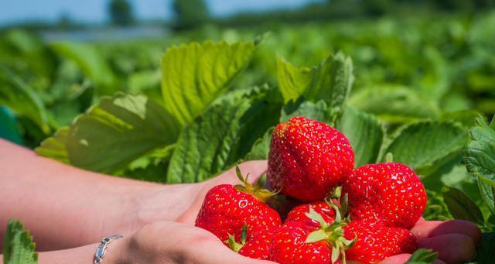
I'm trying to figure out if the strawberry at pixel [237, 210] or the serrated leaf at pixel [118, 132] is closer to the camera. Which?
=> the strawberry
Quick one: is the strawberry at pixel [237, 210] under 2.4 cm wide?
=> no
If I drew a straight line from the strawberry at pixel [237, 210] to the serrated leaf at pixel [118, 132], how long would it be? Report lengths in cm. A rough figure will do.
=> roughly 14 cm
